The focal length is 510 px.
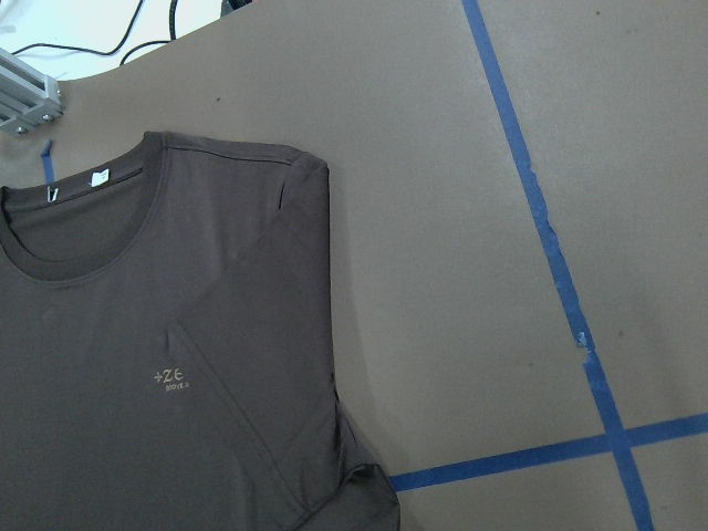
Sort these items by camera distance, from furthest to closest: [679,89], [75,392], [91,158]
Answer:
[91,158]
[75,392]
[679,89]

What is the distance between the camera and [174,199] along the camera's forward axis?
426 millimetres

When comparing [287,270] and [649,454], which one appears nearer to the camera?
[649,454]

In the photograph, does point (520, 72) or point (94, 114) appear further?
point (94, 114)

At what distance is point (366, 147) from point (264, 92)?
10.7 cm

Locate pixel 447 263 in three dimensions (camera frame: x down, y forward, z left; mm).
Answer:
(0, 345, -62)

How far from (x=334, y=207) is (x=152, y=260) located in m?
0.161

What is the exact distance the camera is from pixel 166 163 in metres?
0.436

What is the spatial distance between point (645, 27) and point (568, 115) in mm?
77

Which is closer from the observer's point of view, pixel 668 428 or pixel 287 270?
pixel 668 428

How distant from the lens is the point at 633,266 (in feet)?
1.015

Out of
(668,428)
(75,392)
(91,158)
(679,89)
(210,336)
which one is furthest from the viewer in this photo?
(91,158)

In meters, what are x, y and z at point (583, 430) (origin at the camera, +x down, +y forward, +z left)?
(0.098, 0.299, -0.133)

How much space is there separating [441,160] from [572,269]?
4.51 inches

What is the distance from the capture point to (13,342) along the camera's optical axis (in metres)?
0.449

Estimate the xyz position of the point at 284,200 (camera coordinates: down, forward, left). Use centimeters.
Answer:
(-4.8, 38.9, 5.4)

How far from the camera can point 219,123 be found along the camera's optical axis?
43.0 cm

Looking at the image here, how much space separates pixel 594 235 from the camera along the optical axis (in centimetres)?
32.0

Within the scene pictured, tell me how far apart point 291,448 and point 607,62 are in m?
0.334

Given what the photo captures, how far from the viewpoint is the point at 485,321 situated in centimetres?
32.9

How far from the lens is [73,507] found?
1.293 ft

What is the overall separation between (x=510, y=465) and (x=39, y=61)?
0.743 meters

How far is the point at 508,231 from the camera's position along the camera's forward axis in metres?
0.337
